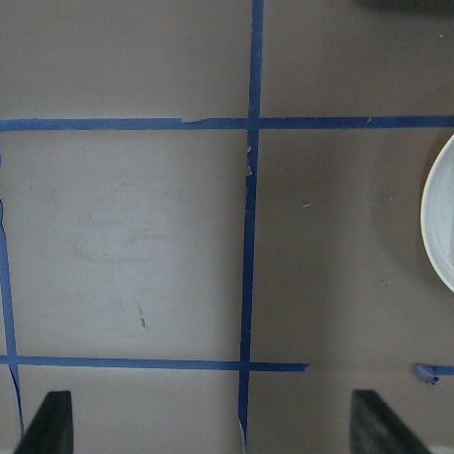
The approach depth from the fingertips to the plate at column 445, row 237 is about 25.9 centimeters.
Relative to the gripper, the plate at column 445, row 237 is on the right.
